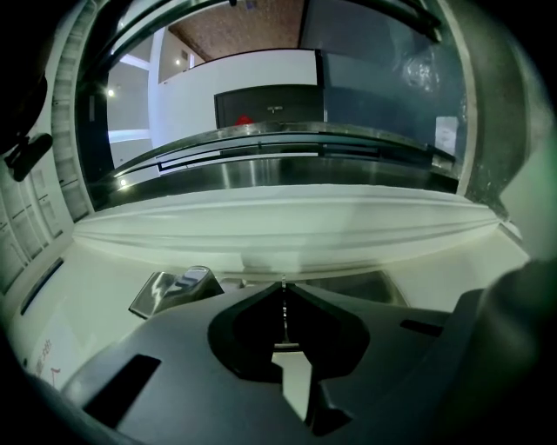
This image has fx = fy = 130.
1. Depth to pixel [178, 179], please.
38.3 cm
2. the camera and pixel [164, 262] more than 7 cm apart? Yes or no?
yes
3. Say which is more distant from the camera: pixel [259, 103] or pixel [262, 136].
pixel [259, 103]
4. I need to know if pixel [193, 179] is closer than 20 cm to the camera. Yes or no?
no
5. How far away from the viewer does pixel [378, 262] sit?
14.2 cm
